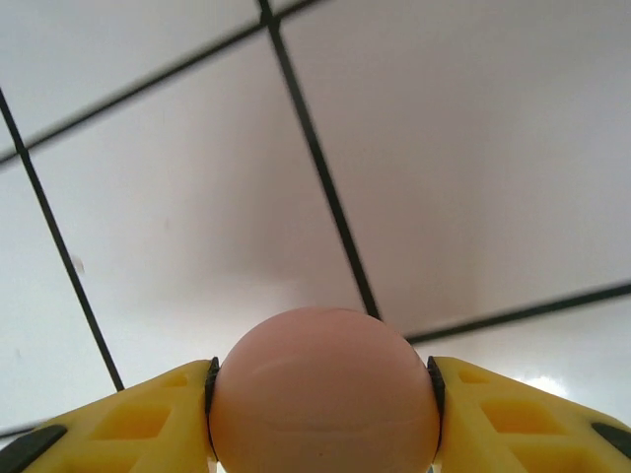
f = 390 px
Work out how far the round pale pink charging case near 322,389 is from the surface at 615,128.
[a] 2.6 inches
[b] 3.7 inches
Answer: b
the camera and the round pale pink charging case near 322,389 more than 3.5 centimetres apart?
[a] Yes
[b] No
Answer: a
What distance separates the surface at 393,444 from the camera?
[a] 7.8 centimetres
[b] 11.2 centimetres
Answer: a
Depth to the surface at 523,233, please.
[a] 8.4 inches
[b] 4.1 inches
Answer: b
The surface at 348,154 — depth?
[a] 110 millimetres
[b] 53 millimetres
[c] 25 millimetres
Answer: a
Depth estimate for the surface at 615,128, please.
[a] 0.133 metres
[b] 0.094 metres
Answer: b
